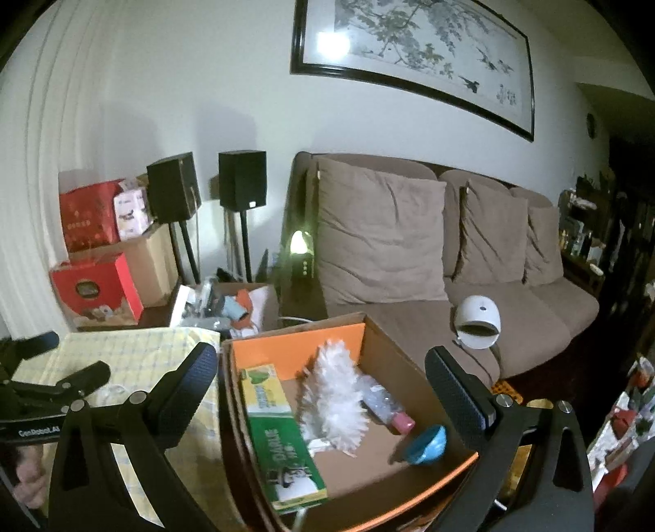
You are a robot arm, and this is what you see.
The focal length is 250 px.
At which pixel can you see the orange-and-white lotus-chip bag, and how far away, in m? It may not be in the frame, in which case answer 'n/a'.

n/a

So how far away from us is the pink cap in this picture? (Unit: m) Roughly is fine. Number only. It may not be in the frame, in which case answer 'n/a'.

0.30

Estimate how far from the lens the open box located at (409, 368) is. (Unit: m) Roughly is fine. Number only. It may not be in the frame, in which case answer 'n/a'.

0.33

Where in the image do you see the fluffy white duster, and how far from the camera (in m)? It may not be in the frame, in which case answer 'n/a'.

(336, 397), 0.31 m

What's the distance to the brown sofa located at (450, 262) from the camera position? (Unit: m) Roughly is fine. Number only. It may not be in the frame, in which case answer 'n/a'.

1.05

